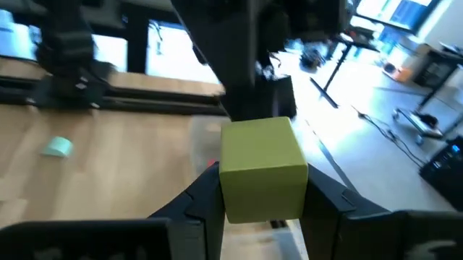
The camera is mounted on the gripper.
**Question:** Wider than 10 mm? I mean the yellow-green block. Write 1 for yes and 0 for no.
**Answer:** 1

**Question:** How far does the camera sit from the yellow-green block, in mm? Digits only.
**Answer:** 82

